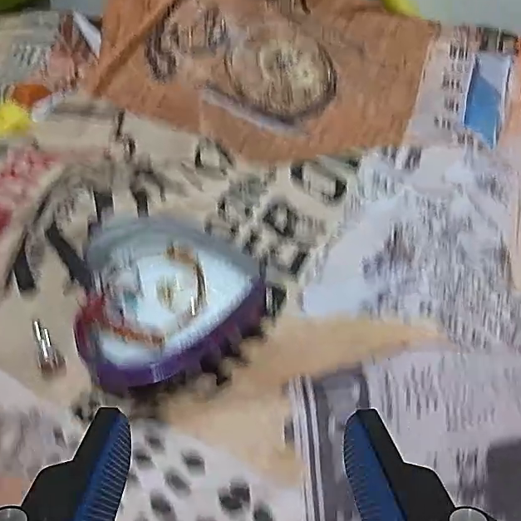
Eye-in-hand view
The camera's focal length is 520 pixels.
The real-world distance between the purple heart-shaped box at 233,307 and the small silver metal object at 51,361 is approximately 0.11 meters.
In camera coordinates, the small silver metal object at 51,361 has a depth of 0.27 meters.
